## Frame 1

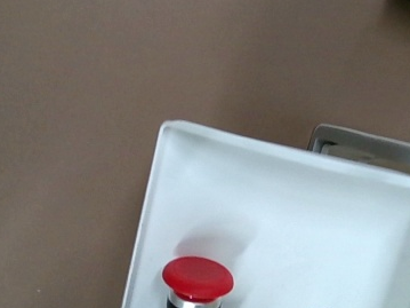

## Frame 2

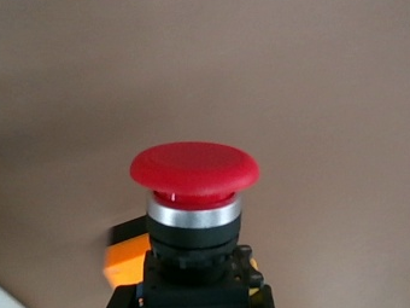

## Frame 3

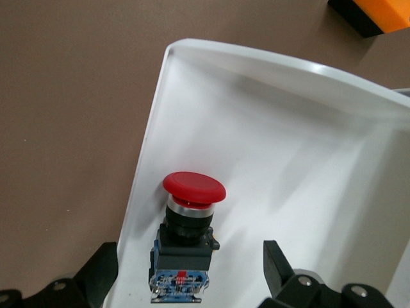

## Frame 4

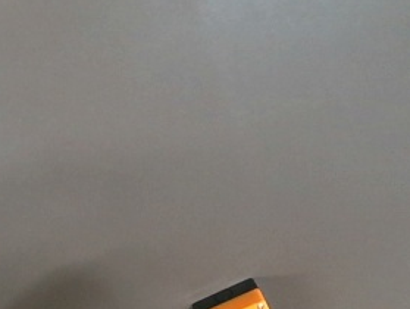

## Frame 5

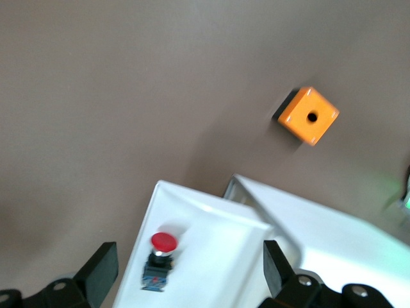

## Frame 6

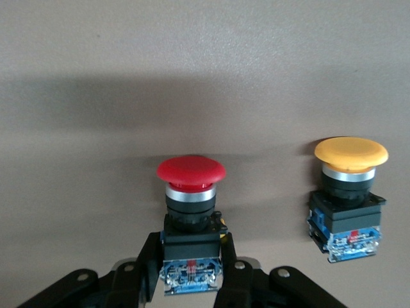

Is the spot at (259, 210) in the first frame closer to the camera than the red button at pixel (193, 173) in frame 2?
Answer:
No.
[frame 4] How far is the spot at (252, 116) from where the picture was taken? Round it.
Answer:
57 cm.
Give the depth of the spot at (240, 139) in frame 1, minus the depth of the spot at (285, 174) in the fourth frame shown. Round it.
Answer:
-37 cm.
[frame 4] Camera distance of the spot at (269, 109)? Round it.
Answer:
57 cm.
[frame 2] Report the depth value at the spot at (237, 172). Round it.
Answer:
13 cm.
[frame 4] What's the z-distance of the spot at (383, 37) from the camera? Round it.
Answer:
57 cm.
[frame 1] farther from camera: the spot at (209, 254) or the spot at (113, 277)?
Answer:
The spot at (113, 277).
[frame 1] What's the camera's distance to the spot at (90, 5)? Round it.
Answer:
36 cm.
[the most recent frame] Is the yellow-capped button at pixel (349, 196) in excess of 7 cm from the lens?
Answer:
Yes.
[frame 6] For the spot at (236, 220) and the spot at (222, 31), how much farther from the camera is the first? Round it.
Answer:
4 cm.
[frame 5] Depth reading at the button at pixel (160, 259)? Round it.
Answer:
34 cm.
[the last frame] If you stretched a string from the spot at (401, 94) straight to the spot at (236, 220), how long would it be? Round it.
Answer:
14 cm.
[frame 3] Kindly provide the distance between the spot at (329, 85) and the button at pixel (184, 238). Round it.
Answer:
12 cm.
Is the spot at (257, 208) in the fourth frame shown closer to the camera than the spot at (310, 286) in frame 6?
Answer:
No.
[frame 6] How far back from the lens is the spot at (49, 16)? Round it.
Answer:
13 cm.
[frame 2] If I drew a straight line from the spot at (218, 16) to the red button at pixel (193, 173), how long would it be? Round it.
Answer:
30 cm.
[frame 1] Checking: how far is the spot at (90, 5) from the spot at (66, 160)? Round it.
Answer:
13 cm.
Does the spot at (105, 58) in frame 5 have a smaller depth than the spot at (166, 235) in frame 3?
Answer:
No.
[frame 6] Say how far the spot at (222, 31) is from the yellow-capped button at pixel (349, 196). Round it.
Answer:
12 cm.
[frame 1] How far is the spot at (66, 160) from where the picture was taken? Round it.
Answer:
38 cm.
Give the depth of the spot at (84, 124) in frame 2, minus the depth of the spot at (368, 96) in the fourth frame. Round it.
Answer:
-14 cm.
